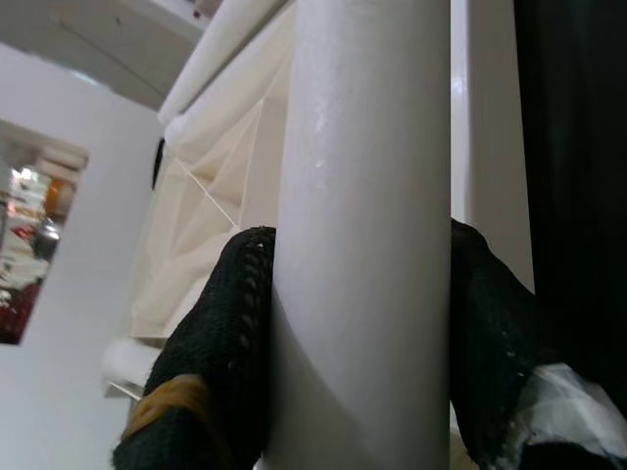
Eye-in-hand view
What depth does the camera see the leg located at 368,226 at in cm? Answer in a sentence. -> I'd say 6.5 cm.
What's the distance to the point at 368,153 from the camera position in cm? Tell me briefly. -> Estimated at 6.7 cm.
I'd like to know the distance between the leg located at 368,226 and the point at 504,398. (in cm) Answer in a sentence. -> They're about 3.1 cm apart.
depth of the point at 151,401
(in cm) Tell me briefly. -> Roughly 5.4 cm from the viewpoint.
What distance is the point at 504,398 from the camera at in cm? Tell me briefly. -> Estimated at 5.7 cm.
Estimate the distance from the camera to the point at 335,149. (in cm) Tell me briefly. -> Depth: 6.8 cm.
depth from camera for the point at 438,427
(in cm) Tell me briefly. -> Looks like 6.6 cm.
